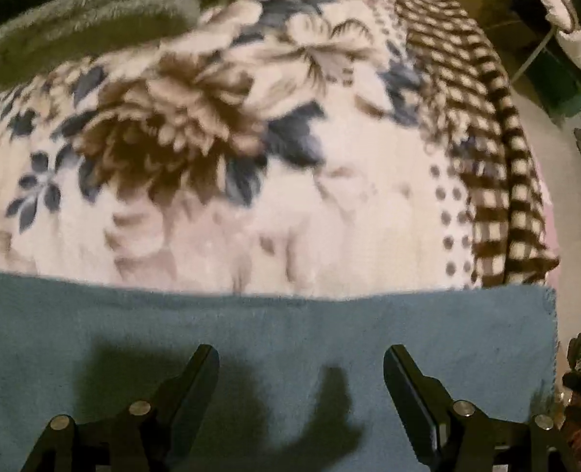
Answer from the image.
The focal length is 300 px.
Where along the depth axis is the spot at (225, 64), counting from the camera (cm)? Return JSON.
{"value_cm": 21.7}
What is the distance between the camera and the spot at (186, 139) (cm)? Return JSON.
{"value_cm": 19.5}
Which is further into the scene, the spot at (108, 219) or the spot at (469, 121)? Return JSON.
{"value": "spot at (469, 121)"}
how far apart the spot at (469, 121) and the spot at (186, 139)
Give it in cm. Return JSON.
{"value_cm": 25.9}
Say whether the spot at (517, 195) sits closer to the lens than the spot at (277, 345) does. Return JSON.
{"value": false}
